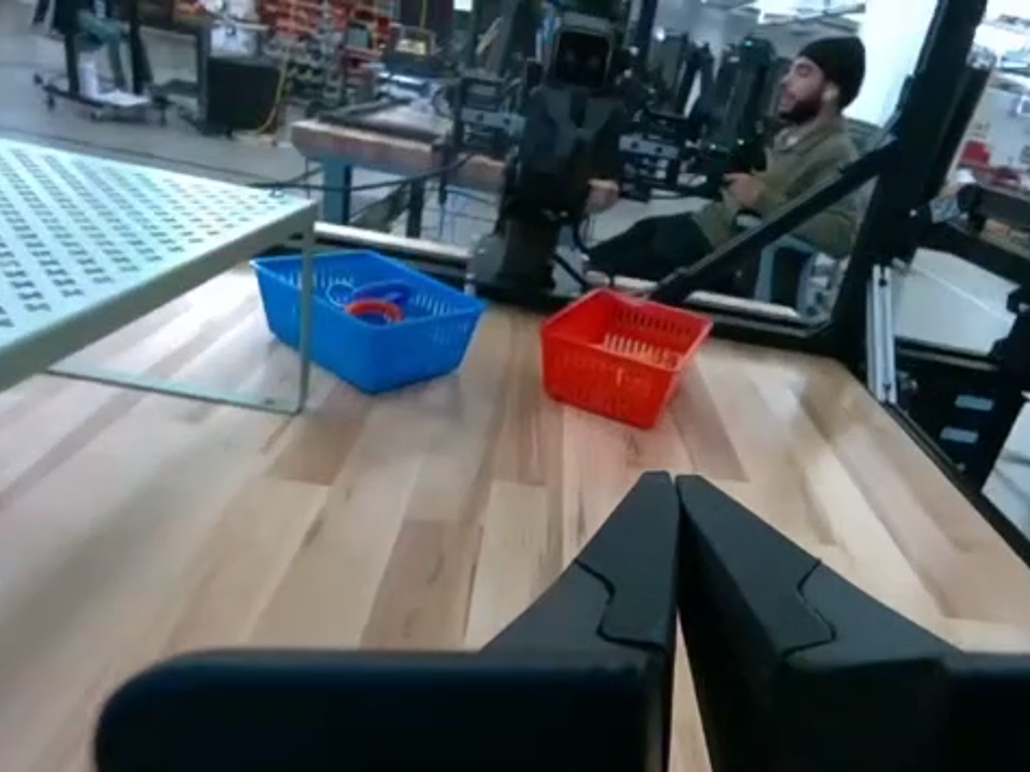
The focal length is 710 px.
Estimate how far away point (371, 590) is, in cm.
33.5
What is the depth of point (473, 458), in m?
0.45
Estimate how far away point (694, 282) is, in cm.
77.6
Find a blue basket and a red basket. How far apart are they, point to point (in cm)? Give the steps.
Blue basket: at (380, 356), depth ≈ 49.0 cm
Red basket: at (612, 358), depth ≈ 52.2 cm
Difference across the image ≈ 16.2 cm
Depth difference = 52.2 - 49.0 = 3.2 cm
Distance = sqrt(difference across the image^2 + depth difference^2) = sqrt(16.2^2 + 3.2^2) = 16.5 cm
